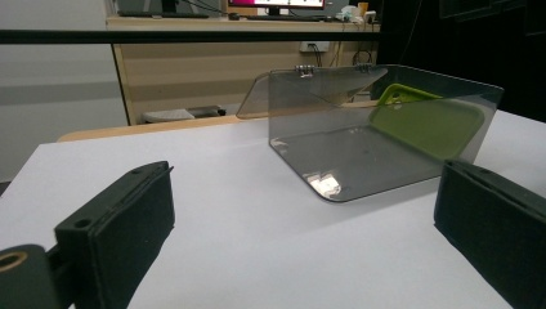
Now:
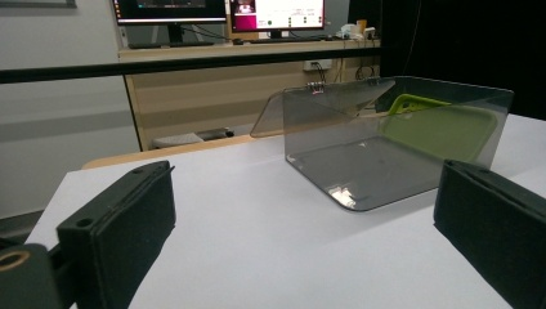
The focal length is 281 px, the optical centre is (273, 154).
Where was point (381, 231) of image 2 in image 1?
[357, 223]
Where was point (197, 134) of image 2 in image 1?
[188, 110]
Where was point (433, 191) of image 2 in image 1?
[415, 184]
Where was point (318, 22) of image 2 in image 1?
[319, 2]
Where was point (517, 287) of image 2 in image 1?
on the gripper
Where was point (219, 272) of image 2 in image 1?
[187, 257]
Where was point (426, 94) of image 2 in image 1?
[418, 85]
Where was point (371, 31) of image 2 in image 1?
[372, 15]
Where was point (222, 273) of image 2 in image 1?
[190, 259]
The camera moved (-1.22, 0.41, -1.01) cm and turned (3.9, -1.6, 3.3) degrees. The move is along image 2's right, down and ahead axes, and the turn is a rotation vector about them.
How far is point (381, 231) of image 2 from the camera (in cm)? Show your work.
Match in image 1: (357, 223)
Lens distortion: small
With the camera's turn undone = (357, 223) rotated by (-3.9, 1.6, -3.3) degrees = (372, 239)
Shift in x = 372 - 381 = -9 px, too small to triangulate
Depth by eye ≈ 25.2 cm
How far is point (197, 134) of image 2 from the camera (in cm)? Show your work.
Match in image 1: (188, 110)
Lens distortion: small
With the camera's turn undone = (188, 110) rotated by (-3.9, 1.6, -3.3) degrees = (195, 134)
Shift in x = 195 - 197 = -2 px, too small to triangulate
Depth by eye ≈ 147.8 cm
